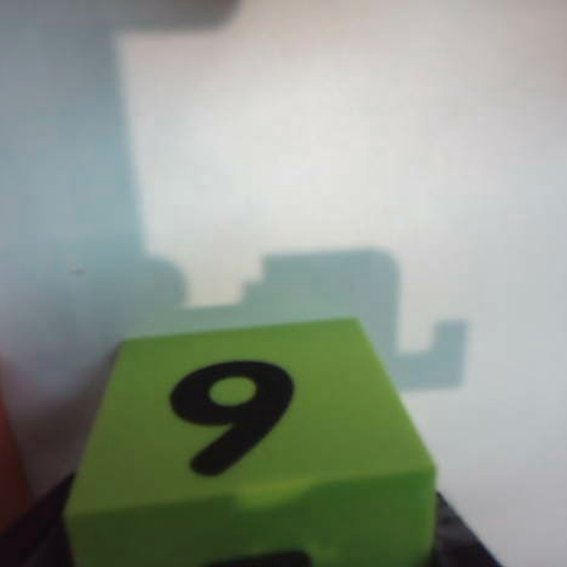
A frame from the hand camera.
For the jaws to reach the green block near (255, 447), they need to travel 0.1 inches right, 0.7 inches up and 0.2 inches back.
